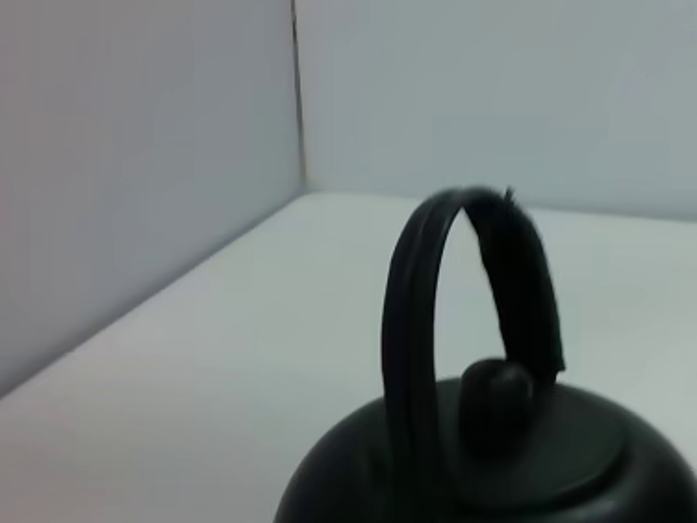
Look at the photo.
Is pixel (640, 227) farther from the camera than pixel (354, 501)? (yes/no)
Yes
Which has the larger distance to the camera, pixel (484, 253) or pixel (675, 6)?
pixel (675, 6)
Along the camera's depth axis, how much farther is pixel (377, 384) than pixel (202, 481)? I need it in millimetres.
73
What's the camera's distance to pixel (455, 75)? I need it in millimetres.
773
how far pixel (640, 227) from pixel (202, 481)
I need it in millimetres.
384
